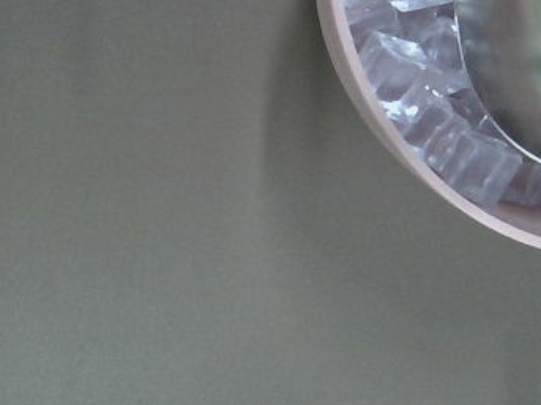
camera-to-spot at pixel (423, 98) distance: 261 mm
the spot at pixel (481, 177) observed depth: 263 mm
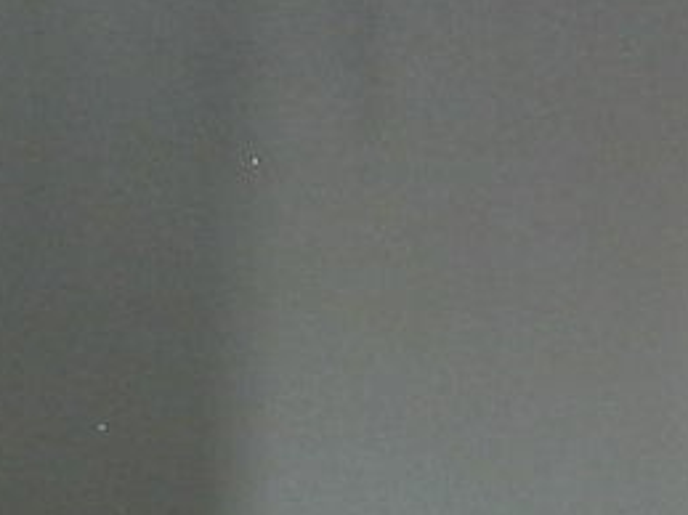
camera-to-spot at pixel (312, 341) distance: 313 mm
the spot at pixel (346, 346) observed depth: 312 mm
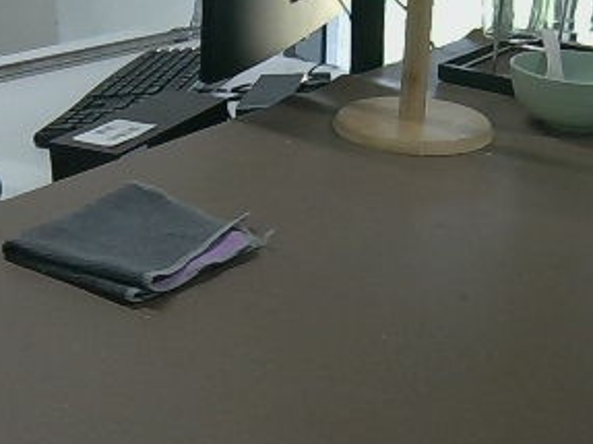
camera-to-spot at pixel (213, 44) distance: 918 mm
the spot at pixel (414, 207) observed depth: 729 mm
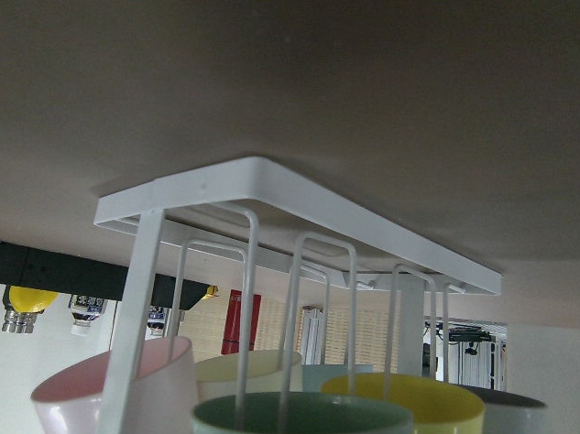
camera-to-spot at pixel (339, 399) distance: 186 mm
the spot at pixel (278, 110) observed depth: 109 mm
